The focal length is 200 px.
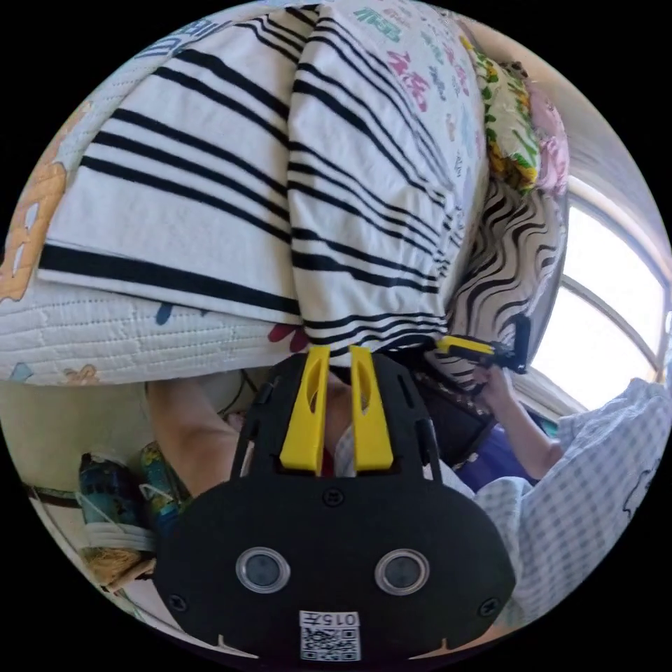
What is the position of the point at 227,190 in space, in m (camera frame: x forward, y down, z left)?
(0.096, -0.103, 0.075)

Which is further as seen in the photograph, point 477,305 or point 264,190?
point 477,305

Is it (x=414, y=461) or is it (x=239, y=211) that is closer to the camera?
(x=414, y=461)

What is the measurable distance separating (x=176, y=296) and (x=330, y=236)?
138 millimetres

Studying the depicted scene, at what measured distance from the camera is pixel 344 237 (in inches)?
6.94

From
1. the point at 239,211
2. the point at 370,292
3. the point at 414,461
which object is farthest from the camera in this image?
the point at 370,292

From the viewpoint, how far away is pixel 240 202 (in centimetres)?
10.6

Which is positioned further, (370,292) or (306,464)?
(370,292)

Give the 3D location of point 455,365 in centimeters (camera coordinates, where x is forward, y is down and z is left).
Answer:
(63.3, 7.8, -41.7)

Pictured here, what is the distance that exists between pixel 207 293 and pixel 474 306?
73.1cm

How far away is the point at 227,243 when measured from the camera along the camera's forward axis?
0.375ft

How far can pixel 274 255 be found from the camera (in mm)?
146

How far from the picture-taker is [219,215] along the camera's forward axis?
101mm

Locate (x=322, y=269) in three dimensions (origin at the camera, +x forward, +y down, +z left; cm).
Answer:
(16.7, -6.6, 1.5)

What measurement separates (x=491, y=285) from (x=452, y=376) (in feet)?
1.18

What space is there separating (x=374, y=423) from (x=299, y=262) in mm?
140

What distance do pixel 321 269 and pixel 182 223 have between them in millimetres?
117

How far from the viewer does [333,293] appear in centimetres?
18.5

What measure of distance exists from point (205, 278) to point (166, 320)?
0.04 m

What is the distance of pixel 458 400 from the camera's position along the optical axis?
616mm

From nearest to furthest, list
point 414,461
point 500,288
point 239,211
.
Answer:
1. point 414,461
2. point 239,211
3. point 500,288

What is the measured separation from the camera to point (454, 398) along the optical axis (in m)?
0.62

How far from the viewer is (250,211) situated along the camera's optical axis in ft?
0.38
